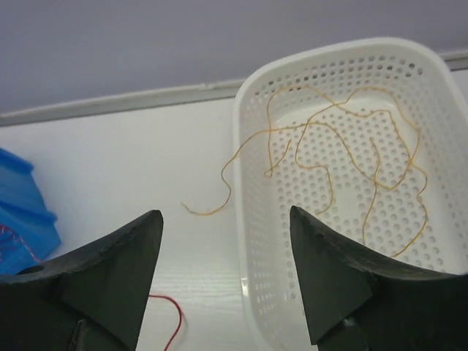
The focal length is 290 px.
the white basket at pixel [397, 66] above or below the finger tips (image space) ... Above
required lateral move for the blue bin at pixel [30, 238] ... Left
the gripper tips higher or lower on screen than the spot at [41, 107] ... Lower
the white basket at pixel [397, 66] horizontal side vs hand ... Right
